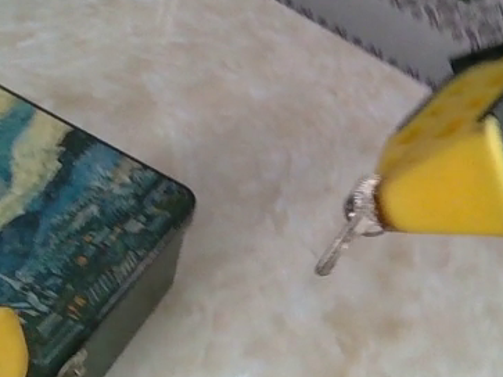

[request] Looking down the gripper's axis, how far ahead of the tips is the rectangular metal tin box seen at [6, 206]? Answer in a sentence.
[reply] Ignoring sideways offset, the rectangular metal tin box seen at [6, 206] is ahead of the fingertips along the gripper's axis by 171 mm.
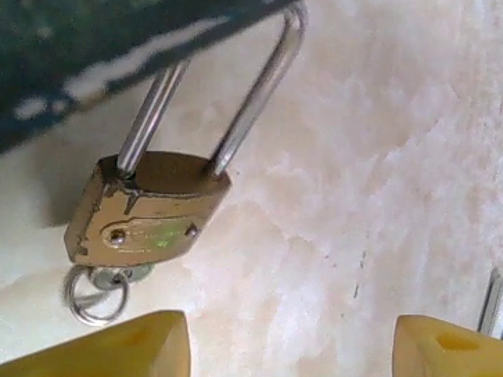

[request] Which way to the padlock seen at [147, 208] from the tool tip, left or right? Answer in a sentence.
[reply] In the photo, the padlock seen at [147, 208] is found to the left of the gripper.
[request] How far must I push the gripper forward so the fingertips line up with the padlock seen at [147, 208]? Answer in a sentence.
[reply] The approach-axis offset between the TCP and the padlock seen at [147, 208] is 24 mm.
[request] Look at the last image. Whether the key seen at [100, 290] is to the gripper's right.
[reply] no
